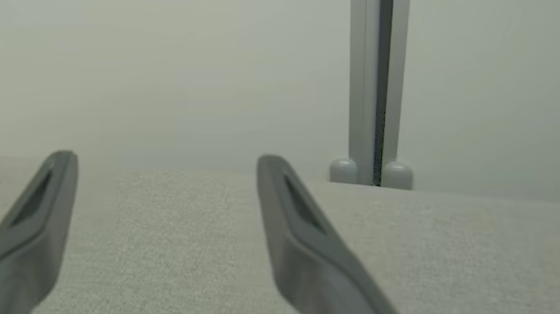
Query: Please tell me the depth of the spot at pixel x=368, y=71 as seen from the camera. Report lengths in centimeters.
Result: Roughly 64.0cm
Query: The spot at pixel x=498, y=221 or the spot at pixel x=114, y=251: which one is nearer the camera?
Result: The spot at pixel x=114, y=251
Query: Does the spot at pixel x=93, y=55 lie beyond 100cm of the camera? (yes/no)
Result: No
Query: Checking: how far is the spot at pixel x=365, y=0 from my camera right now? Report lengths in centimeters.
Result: Roughly 59.8cm
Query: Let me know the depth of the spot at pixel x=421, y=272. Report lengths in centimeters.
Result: Roughly 30.2cm
